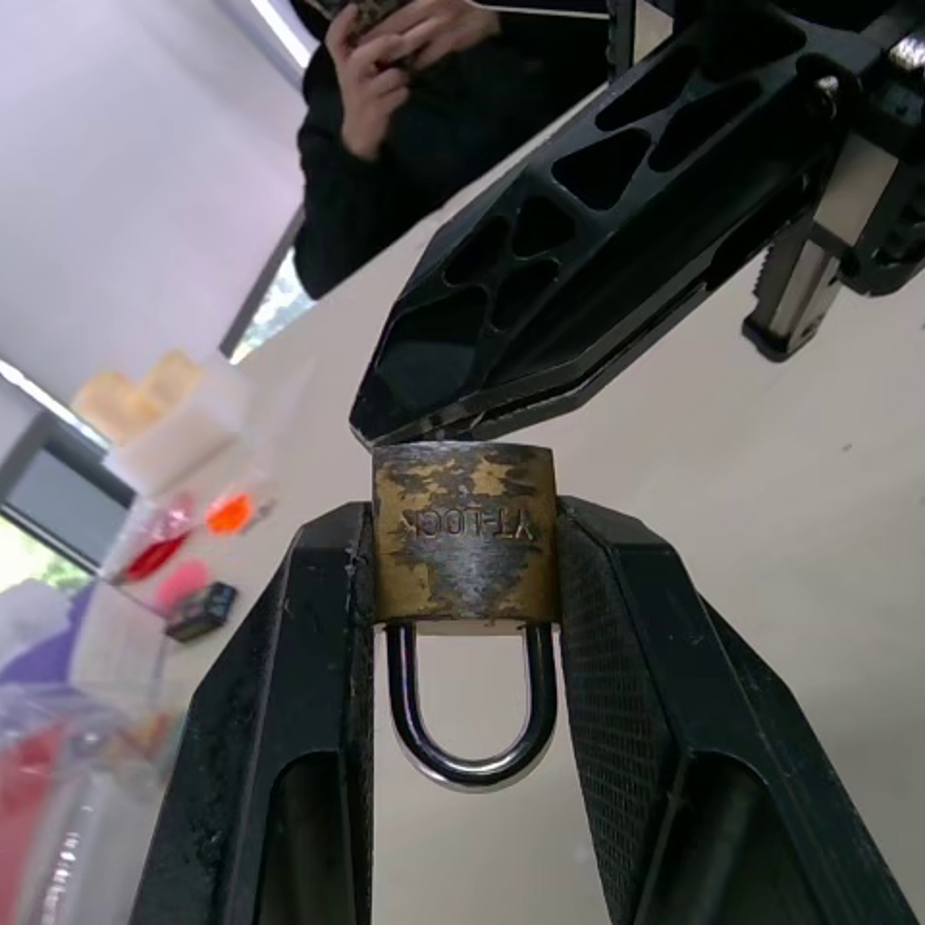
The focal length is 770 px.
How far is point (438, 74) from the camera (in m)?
0.87
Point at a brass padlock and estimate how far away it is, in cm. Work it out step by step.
Position in the image: (463, 511)
Endpoints: (466, 444), (466, 787)
Span in the image = 787 - 444 = 343 px
Physical span ~ 4.3 cm
Distance from the camera = focal length * physical span / span in the image = 770 * 4.3 / 343 = 9.7 cm
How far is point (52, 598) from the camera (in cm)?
43.2
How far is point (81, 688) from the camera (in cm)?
39.2
